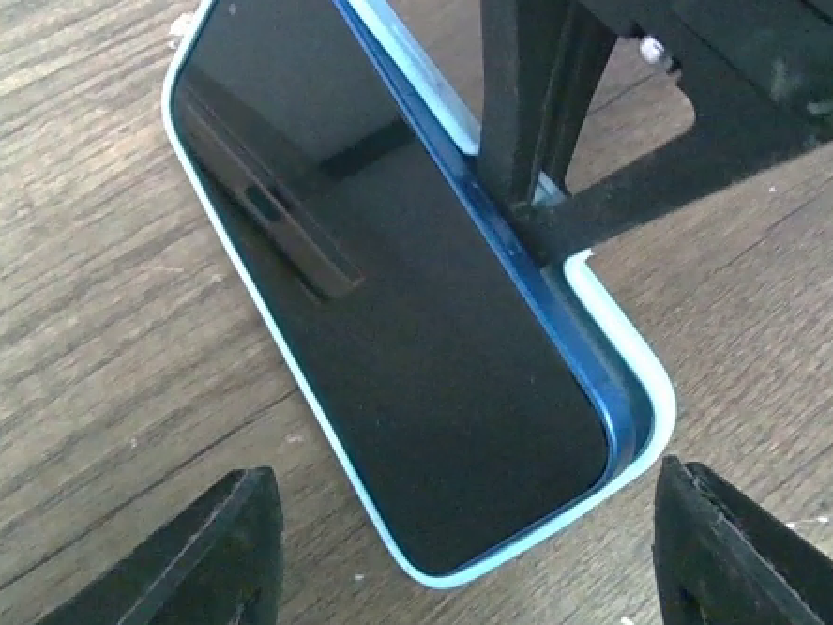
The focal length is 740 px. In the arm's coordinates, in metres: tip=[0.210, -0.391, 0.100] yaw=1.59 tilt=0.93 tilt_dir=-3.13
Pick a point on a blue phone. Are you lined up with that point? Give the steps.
Blue phone: pixel (486, 396)
Spot straight below the gripper: (466, 558)
Offset right in the image: about 0.005 m
Offset up in the image: about 0.027 m
Image right, in the arm's axes = (cos(yaw), sin(yaw)) = (cos(1.59), sin(1.59)) = (-0.019, 1.000)
Image up, in the arm's axes = (-sin(yaw), cos(yaw)) = (-1.000, -0.019)
Move = offset right * image right + offset up * image up = 0.005 * (-0.019, 1.000) + 0.027 * (-1.000, -0.019) = (-0.027, 0.004) m
Goal = tip + move = (0.210, -0.391) + (-0.027, 0.004) = (0.183, -0.387) m
Distance to move = sqrt((-0.027)^2 + 0.004^2) = 0.027 m
Lined up (within 0.02 m)? 0.027 >= 0.02, so no
